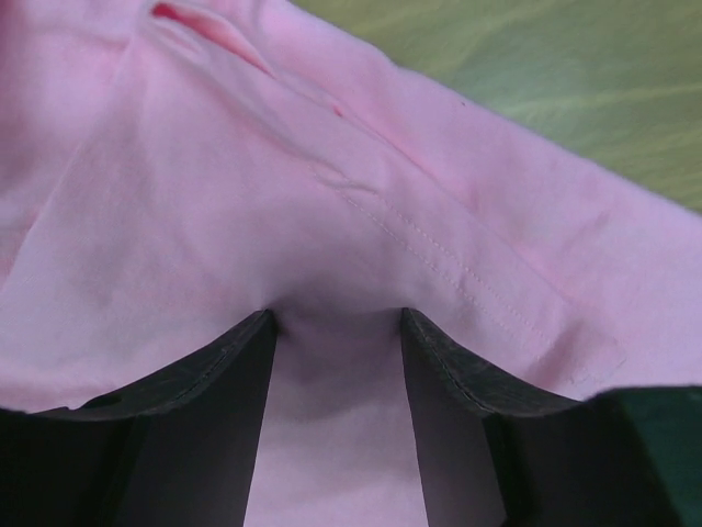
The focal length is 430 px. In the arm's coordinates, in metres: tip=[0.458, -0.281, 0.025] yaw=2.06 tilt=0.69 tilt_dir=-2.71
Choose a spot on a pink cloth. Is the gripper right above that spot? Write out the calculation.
Pink cloth: at (215, 161)
Where the gripper would land: (337, 316)
Gap right in the image ≈ -0.038 m
Gap up in the image ≈ 0.052 m
Image right, in the arm's axes = (cos(yaw), sin(yaw)) = (cos(2.06), sin(2.06)) = (-0.470, 0.883)
Image up, in the arm's axes = (-sin(yaw), cos(yaw)) = (-0.883, -0.470)
Move = gap right · image right + gap up · image up = -0.038 · (-0.470, 0.883) + 0.052 · (-0.883, -0.470) = (-0.028, -0.058) m
Target = tip + move = (0.458, -0.281) + (-0.028, -0.058) = (0.430, -0.339) m
Length of the move = √((-0.028)² + (-0.058)²) = 0.064 m
Lined up (within 0.02 m)? 0.064 ≥ 0.02, so no
